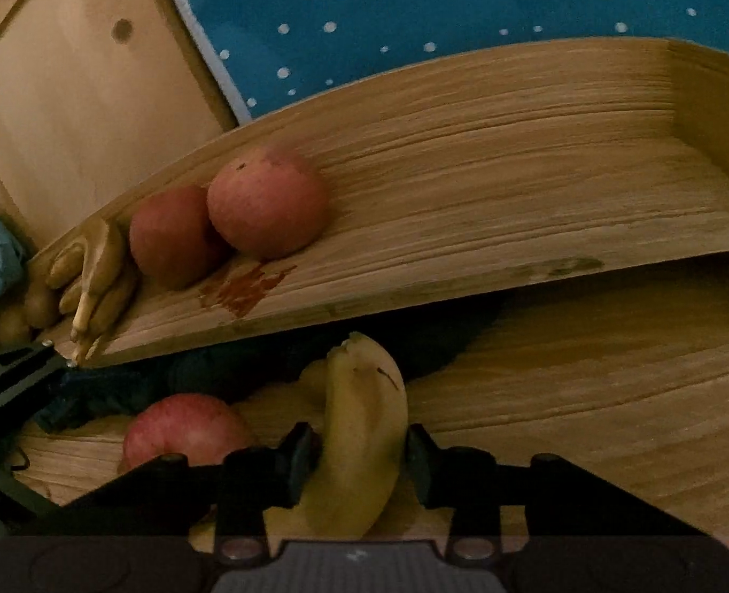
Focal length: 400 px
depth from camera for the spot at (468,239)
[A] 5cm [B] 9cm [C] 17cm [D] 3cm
[C] 17cm
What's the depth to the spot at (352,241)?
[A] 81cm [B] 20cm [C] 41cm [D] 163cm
[B] 20cm
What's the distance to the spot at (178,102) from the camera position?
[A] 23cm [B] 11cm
[A] 23cm
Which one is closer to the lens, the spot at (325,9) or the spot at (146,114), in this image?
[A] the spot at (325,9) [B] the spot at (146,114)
[A] the spot at (325,9)
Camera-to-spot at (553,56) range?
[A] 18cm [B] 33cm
[A] 18cm
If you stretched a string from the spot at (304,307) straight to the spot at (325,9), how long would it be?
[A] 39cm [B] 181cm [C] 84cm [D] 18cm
[D] 18cm
